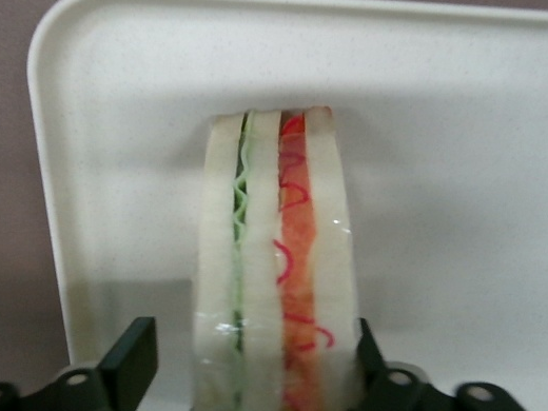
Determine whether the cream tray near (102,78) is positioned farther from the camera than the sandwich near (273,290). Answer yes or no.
Yes.

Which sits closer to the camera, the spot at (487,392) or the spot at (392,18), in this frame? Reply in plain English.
Closer: the spot at (487,392)

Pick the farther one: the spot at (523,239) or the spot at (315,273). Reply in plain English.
Looks like the spot at (523,239).

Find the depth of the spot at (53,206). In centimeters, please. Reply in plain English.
Looks like 17 cm.

